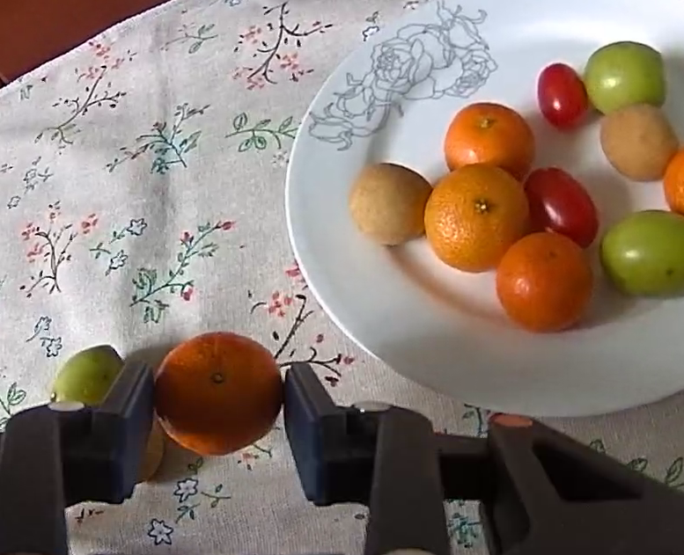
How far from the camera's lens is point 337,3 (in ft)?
1.031

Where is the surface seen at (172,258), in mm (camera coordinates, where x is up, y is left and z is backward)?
(8, 72, -274)

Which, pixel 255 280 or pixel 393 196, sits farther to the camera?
pixel 255 280

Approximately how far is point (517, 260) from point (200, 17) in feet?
0.830

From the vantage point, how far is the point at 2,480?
7.0 cm

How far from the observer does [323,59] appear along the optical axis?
31.1 centimetres

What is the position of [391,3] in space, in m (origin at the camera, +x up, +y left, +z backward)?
(0.133, -0.028, -0.302)

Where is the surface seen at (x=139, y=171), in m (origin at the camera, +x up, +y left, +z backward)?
(0.051, 0.098, -0.305)

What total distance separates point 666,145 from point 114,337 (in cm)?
22.3

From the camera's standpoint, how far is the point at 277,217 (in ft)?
0.878

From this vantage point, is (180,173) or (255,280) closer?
(255,280)

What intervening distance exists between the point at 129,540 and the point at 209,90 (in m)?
0.224

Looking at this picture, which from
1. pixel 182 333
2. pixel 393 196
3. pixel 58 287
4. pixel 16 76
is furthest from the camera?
pixel 16 76

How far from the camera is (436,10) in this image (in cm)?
28.6

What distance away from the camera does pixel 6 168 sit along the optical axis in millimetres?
351

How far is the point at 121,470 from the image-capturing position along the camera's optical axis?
0.313 feet

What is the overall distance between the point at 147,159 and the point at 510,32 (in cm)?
18.4

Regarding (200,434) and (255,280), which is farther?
(255,280)

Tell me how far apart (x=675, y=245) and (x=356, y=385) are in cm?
11.2

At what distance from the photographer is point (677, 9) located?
0.243 m

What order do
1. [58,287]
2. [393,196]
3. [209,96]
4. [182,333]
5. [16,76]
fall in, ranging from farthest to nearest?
1. [16,76]
2. [209,96]
3. [58,287]
4. [182,333]
5. [393,196]

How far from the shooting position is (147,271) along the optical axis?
0.892 ft

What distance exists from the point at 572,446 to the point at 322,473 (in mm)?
39
